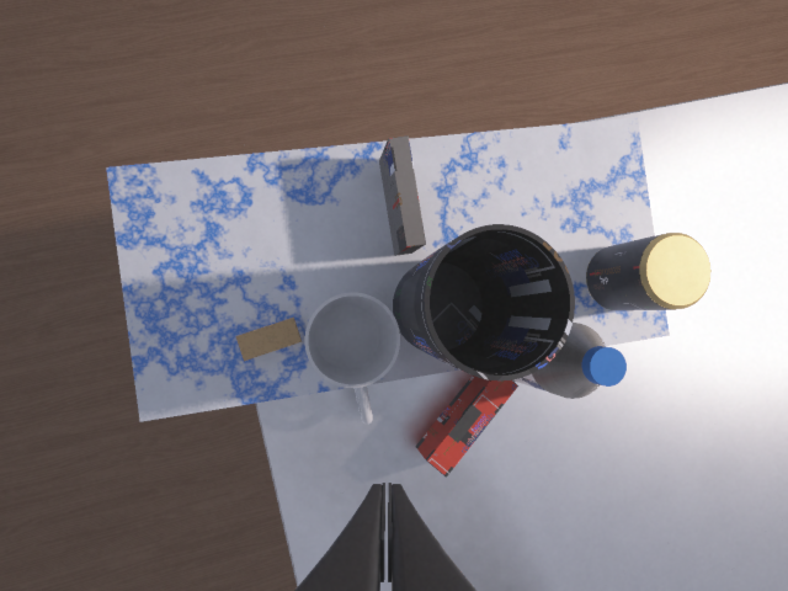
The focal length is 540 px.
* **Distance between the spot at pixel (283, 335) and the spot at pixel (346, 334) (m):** 0.065m
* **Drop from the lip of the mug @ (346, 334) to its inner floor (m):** 0.078m
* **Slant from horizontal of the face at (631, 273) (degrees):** 90 degrees
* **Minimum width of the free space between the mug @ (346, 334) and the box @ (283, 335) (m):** 0.010m
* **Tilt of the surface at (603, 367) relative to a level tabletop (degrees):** 0 degrees
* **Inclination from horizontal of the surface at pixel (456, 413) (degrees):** 89 degrees
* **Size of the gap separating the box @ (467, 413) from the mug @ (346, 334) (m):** 0.064m
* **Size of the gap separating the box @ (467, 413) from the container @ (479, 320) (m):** 0.025m
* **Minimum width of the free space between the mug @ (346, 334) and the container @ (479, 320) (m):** 0.007m
